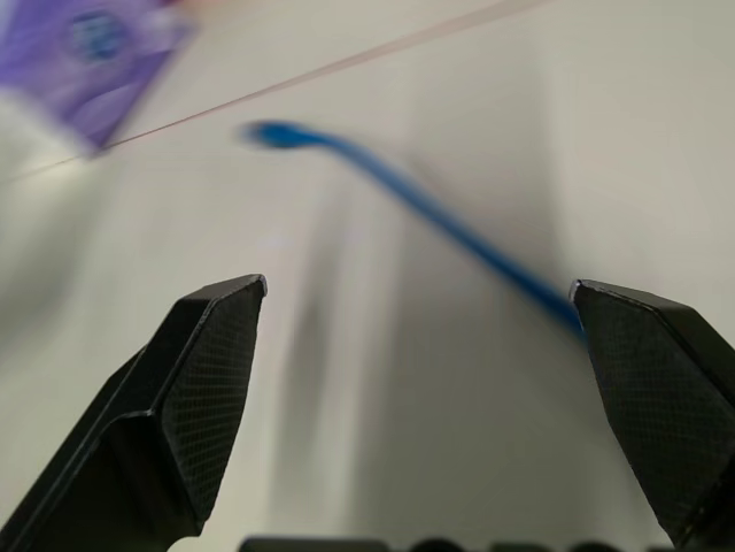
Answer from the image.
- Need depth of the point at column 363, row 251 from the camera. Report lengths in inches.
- 6.5 in
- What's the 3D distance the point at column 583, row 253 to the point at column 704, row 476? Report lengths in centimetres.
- 7.7 cm
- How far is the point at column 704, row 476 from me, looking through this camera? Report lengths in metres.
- 0.062 m
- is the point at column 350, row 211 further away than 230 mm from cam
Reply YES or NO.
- NO
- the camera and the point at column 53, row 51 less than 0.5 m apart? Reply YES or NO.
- YES
